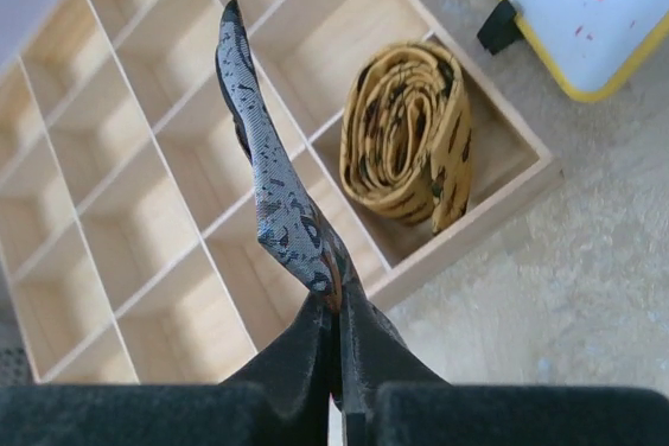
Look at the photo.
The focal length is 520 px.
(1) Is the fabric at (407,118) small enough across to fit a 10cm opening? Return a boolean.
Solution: true
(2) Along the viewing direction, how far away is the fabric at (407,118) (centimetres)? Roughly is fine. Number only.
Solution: 33
